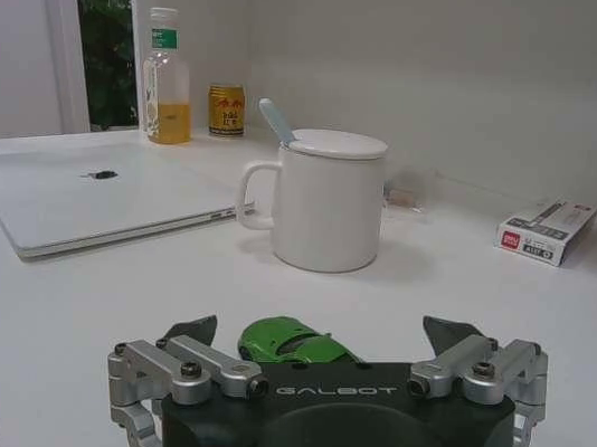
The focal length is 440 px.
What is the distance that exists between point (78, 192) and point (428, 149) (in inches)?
18.50

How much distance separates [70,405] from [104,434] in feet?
0.086

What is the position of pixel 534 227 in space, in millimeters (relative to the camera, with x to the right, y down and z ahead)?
(219, 4, 401)

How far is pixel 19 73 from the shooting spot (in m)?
1.825

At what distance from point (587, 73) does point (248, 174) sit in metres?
0.409

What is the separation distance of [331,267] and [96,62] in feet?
8.217

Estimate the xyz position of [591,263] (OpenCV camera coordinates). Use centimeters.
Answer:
(26.7, 3.6, 39.3)

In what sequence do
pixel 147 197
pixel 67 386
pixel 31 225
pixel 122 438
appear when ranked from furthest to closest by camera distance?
1. pixel 147 197
2. pixel 31 225
3. pixel 67 386
4. pixel 122 438

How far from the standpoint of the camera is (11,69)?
5.917 ft

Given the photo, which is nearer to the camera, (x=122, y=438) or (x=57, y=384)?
(x=122, y=438)

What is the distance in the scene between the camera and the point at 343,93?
0.742m

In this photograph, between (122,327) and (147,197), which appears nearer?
(122,327)

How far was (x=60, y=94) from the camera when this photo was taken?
194.7cm

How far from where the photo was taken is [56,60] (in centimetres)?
189.8

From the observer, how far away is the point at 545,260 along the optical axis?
385mm

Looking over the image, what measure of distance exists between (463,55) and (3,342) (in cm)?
58.7

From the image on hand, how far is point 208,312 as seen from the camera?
10.99 inches

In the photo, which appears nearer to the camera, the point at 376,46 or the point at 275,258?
the point at 275,258

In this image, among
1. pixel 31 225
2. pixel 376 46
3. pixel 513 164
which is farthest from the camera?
pixel 376 46

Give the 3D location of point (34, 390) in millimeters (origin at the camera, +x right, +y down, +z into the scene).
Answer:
(-127, 80, 208)

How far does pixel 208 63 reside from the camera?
842 mm

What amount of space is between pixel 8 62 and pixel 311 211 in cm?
200.3

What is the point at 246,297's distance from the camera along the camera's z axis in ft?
0.983
